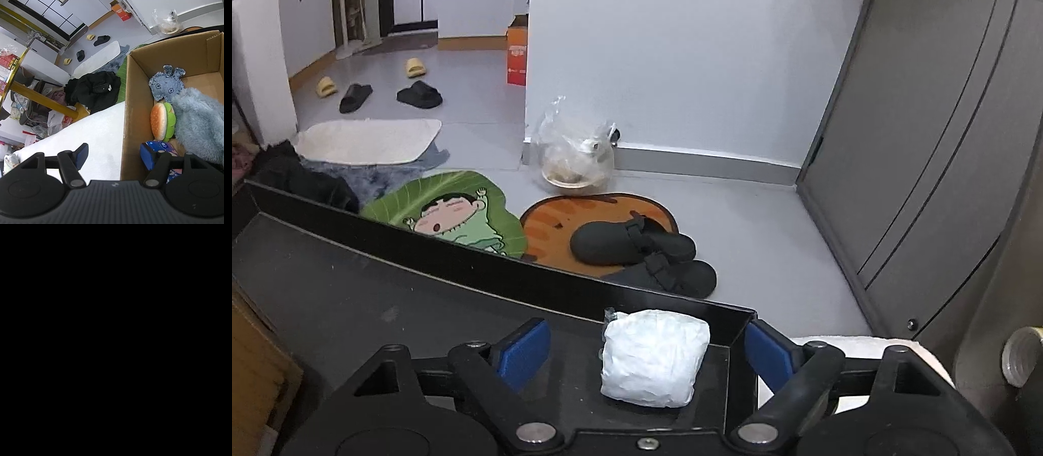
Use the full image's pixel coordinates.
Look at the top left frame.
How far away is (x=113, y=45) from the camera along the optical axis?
1.21 metres

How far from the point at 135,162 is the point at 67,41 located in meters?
2.94

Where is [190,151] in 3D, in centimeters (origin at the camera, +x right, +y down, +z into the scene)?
(8.9, 4.4, 12.0)

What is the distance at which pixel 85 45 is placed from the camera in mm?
1703

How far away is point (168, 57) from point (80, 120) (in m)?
0.27

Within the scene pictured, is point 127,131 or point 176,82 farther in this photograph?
point 176,82

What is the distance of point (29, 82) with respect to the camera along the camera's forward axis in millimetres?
1107

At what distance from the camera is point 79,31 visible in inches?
87.87

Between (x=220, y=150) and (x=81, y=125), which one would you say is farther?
(x=81, y=125)

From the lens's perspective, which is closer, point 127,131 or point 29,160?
point 29,160

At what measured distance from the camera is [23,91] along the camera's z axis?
2.337ft

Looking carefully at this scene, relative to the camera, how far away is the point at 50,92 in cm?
128.3

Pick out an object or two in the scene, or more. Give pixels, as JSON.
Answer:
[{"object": "box", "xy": [125, 103]}]

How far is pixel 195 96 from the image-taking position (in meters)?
0.12

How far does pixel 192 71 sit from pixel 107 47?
125.9 centimetres

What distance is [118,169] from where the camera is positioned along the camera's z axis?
23.1 cm

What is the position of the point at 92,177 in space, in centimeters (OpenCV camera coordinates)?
(-4.4, 14.8, 26.2)

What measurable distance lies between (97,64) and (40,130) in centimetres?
91.6
